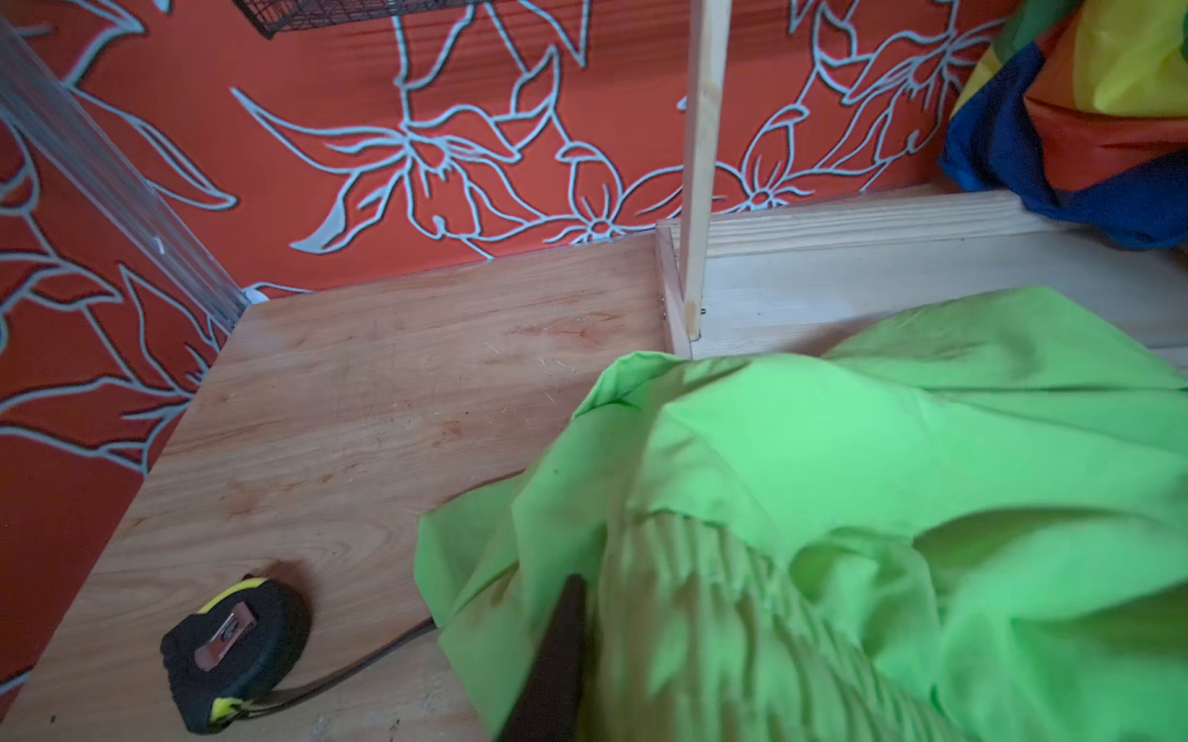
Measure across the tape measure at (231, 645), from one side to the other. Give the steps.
Physical size ≈ 7.1 cm
Edges: (201, 607), (267, 692)
Size in pixels = √((267 − 201)² + (692 − 607)²) = 108 px
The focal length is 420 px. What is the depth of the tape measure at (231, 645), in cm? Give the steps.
Distance from the camera = focal length × physical size ÷ size in pixels = 420 × 7.1 ÷ 108 = 27.6 cm
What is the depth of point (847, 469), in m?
0.171
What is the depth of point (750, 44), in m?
0.457
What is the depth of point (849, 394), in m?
0.166
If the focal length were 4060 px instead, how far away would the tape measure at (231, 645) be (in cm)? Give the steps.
Distance from the camera = focal length × physical size ÷ size in pixels = 4060 × 7.1 ÷ 108 = 266.9 cm
